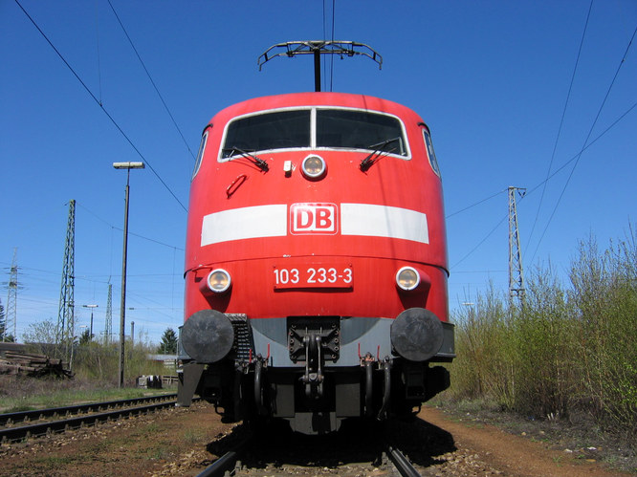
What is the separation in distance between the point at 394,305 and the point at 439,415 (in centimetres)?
901

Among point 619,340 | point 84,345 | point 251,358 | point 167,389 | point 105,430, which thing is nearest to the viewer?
point 251,358

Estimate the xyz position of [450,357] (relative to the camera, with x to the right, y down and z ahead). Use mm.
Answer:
(1378, 1233, 6365)

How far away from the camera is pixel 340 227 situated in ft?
20.0

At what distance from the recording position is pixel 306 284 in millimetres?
5910

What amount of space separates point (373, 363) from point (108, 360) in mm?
30794

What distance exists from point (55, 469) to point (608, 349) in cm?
724

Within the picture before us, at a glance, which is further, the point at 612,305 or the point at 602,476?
the point at 612,305

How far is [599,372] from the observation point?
28.2 ft

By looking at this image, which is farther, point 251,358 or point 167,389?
point 167,389

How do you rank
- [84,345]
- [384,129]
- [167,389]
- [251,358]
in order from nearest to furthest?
[251,358], [384,129], [167,389], [84,345]

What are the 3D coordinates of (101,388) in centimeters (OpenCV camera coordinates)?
(-880, 610, 2486)

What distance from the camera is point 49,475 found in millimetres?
6211

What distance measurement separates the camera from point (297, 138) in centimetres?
672

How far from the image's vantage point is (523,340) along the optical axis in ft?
37.8

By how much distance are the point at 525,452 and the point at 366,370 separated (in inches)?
144

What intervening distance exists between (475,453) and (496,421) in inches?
184

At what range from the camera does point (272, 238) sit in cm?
608

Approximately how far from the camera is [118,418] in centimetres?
1219

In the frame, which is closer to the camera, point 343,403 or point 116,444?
point 343,403

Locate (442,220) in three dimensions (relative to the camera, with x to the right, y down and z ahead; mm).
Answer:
(1434, -211, 7085)

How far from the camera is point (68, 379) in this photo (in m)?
26.1

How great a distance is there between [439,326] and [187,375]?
246cm
